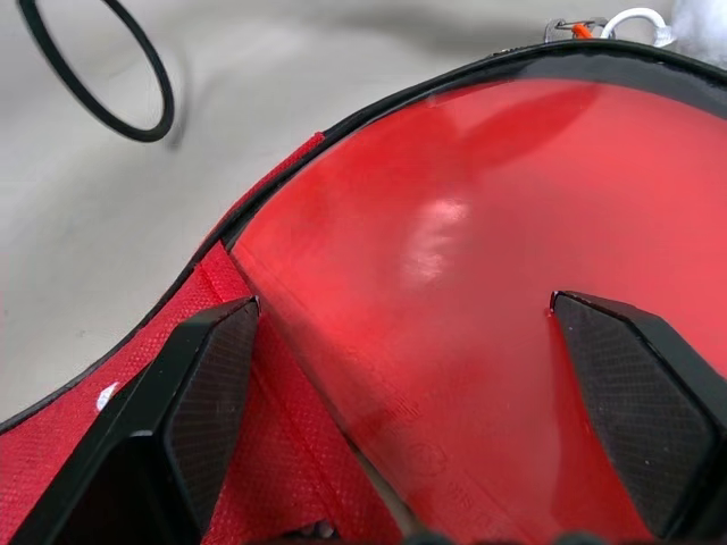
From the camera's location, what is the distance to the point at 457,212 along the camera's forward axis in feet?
0.40

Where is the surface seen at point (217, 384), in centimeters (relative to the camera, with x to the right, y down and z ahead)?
(-2.4, 1.9, 7.7)

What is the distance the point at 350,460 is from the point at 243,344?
3.1 centimetres

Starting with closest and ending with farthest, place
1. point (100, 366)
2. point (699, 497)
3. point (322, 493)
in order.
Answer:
point (699, 497) → point (322, 493) → point (100, 366)

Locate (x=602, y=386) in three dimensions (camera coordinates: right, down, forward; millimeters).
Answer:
(46, 21, 82)

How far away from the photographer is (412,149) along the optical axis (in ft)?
0.44

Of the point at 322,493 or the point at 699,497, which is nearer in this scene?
the point at 699,497

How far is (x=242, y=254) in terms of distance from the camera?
0.394 ft

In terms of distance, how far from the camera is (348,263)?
115 millimetres

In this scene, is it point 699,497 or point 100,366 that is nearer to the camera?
point 699,497

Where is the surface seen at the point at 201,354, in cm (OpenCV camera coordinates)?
(-2.4, 1.3, 7.1)

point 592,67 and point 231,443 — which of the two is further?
point 592,67

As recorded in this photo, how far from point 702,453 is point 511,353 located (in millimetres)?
44

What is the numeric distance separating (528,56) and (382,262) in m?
0.09

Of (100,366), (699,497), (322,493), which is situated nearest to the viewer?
(699,497)

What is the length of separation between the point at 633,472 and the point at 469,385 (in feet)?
0.11

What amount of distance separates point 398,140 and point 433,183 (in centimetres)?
2.0

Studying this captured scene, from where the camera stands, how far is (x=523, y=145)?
12.8cm

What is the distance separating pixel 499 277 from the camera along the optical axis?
0.11 meters

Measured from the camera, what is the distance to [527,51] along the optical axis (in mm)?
151

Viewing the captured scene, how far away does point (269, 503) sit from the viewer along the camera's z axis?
86mm

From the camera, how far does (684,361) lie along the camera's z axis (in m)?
0.07
